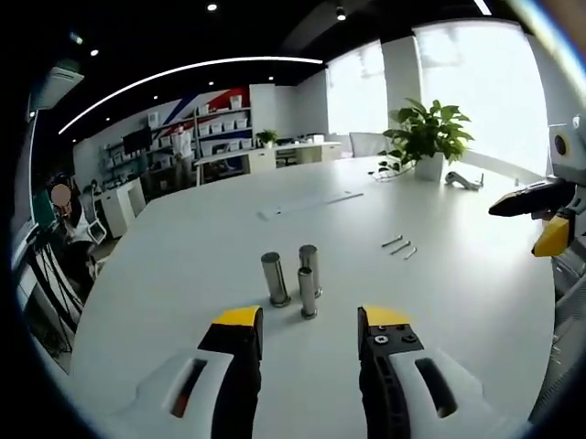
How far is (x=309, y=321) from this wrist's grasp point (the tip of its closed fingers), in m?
0.08

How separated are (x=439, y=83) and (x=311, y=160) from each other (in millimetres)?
2545

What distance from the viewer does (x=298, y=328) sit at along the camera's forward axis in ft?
0.59

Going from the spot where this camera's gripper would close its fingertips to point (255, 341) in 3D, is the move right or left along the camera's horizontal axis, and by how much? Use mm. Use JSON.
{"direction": "left", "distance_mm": 26}

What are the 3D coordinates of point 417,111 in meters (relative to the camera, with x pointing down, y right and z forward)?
(-0.463, 0.463, 0.602)

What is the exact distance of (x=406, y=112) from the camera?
2.063ft

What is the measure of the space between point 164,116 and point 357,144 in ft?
17.53

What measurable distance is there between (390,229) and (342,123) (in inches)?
154.76

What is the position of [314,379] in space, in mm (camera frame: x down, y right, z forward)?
(133, 8, 126)

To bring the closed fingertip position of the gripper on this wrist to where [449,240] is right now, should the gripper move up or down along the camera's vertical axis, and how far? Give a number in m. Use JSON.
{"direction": "up", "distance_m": 0.025}

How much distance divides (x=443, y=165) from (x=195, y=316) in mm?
911

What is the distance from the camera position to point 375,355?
0.199ft

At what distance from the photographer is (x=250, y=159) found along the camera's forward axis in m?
2.66

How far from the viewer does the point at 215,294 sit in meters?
0.22

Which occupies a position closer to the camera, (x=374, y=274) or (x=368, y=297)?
(x=368, y=297)

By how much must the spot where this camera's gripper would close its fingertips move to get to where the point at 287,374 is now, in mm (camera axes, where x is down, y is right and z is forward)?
(74, -18, 15)

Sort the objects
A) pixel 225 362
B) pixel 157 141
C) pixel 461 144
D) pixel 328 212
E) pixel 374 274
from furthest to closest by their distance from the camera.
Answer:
pixel 157 141 → pixel 461 144 → pixel 328 212 → pixel 374 274 → pixel 225 362

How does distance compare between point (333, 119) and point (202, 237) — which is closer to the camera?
point (202, 237)

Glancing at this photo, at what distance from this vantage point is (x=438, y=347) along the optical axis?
0.13 metres

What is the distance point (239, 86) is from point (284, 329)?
233.19 inches

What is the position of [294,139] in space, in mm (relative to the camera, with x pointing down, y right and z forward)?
(-1653, -204, 3569)

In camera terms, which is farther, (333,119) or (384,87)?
(333,119)

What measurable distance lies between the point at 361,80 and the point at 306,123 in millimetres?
2230

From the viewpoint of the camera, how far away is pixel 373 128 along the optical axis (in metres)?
2.95

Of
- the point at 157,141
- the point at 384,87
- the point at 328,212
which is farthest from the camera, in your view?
the point at 157,141

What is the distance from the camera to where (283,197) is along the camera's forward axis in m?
0.56

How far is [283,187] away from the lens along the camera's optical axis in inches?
26.06
